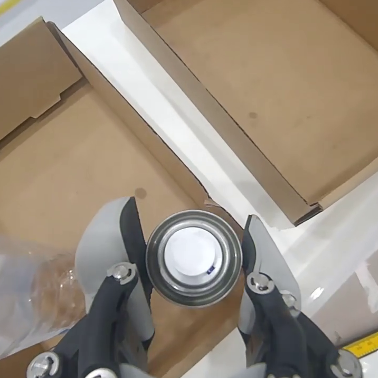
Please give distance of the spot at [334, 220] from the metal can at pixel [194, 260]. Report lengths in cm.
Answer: 17.9 cm.
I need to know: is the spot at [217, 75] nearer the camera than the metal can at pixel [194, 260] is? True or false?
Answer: False.
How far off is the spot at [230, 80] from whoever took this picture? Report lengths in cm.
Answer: 28.9 cm.
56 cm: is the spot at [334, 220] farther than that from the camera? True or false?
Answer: False.
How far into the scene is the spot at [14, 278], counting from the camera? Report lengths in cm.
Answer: 11.3 cm.
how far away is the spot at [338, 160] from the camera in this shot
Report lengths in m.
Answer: 0.250 m.
